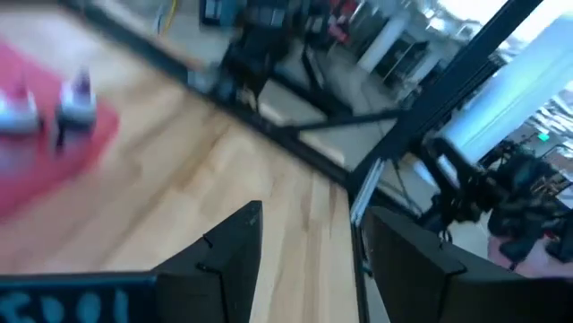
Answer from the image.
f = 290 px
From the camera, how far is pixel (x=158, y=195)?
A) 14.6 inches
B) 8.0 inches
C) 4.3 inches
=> A
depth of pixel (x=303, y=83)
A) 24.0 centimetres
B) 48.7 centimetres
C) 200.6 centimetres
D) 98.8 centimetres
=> D
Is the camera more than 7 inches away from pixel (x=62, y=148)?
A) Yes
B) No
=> A
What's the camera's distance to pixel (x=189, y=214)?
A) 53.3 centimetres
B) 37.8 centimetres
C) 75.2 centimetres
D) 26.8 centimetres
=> B
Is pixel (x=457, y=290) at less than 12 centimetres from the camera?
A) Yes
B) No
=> A
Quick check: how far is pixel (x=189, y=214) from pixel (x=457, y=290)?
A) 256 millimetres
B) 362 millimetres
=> B
